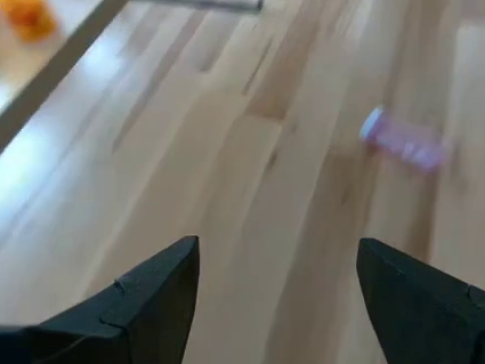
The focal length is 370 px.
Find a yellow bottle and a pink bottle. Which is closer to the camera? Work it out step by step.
Yellow bottle: pixel (27, 6), depth ≈ 17.2 cm
Pink bottle: pixel (405, 140), depth ≈ 30.2 cm
Comparison: 17.2 < 30.2
Answer: yellow bottle
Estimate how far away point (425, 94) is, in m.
0.326
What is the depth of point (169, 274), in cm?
7.8
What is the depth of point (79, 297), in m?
0.263
